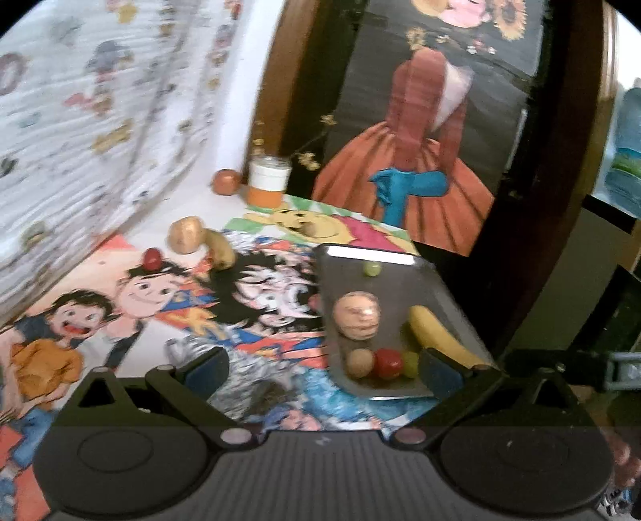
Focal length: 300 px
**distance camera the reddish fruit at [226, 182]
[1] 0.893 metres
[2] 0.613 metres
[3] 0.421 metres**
[2]

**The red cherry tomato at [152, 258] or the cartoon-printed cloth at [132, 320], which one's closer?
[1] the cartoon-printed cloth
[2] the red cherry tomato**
[1]

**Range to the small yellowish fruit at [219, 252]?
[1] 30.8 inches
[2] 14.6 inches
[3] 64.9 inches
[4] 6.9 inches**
[2]

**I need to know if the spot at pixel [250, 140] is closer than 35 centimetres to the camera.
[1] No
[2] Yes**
[1]

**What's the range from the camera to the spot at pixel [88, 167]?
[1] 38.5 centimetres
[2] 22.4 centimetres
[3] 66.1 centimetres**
[2]

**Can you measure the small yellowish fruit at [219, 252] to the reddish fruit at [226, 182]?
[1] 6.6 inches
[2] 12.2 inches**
[2]

